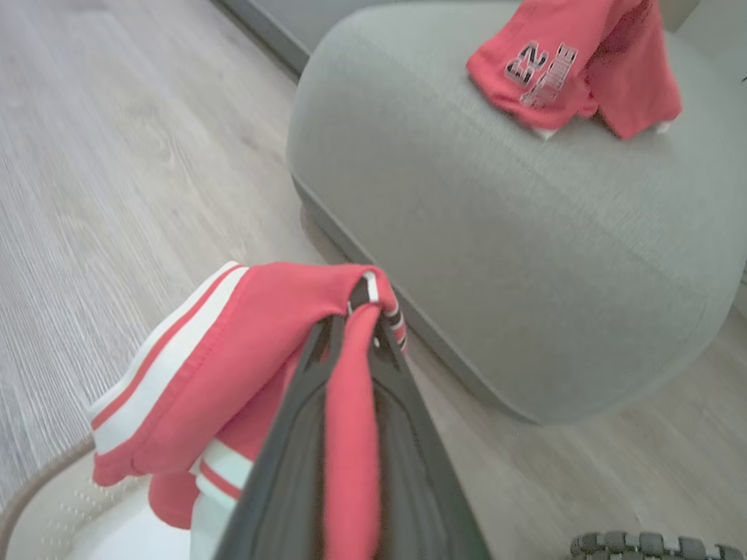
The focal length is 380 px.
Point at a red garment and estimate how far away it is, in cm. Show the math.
Position in the image: (570, 63)
Endpoints: (468, 69), (669, 69)
Size in pixels = 669 - 468 = 201 px
Real size: about 17.9 cm
Distance from the camera = focal length * real size / size in pixels = 380 * 17.9 / 201 = 33.8 cm
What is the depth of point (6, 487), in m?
0.361
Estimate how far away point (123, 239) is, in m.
0.560
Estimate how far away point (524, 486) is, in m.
0.513
